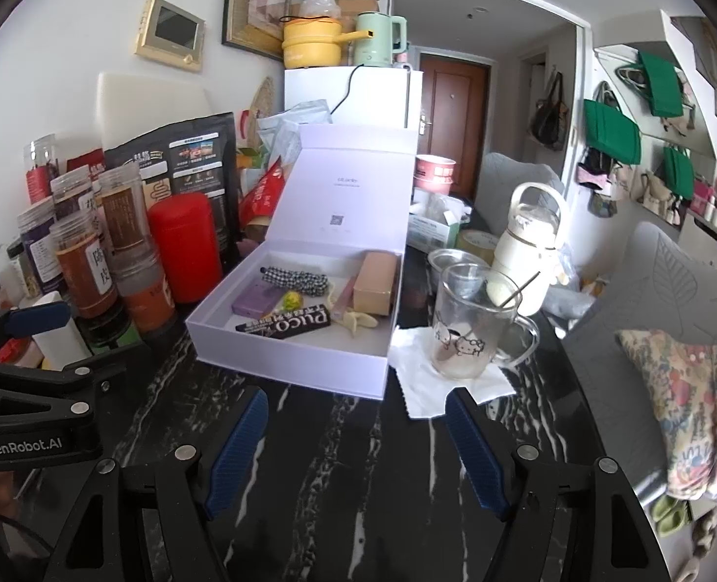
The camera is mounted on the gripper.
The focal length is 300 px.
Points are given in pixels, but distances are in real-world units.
pixel x=510, y=232 distance from pixel x=200, y=337	42.1 cm
line length pixel x=488, y=145 to pixel x=458, y=505	395.8 cm
proximity winner pixel x=458, y=505 vs pixel x=200, y=337	pixel x=458, y=505
